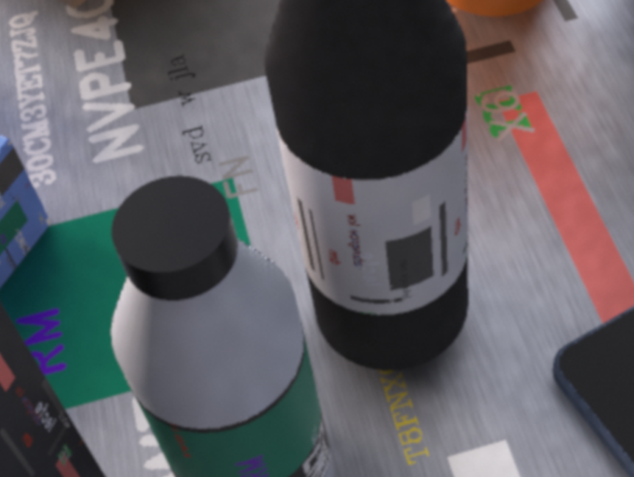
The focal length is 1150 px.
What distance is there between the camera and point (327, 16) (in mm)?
303

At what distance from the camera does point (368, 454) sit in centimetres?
41.4

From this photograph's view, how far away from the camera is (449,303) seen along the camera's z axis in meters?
0.412

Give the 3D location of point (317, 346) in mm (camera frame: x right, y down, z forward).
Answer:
(0, 41, 442)

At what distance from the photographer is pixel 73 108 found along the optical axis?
0.528m

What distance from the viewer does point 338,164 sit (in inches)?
13.22

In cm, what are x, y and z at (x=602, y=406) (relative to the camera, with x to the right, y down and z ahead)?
(10.0, 5.9, 40.6)

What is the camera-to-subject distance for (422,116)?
12.71 inches

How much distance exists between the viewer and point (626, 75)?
50.5 cm

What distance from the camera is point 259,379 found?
31.5 centimetres
